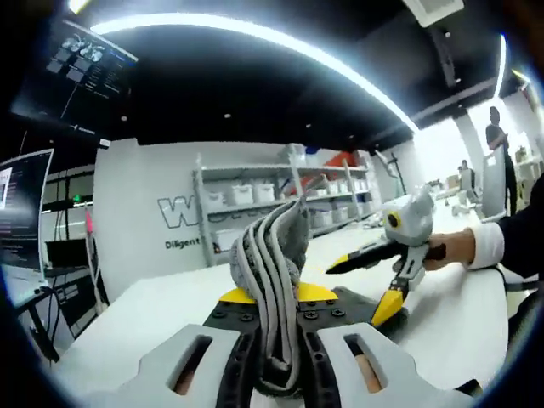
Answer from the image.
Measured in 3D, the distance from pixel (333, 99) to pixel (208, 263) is 3.5 m.
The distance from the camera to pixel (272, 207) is 3.3 m.
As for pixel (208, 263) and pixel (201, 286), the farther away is pixel (208, 263).
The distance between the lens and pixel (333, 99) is 2.7 m.
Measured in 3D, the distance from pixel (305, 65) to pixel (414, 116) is 3.7 m.
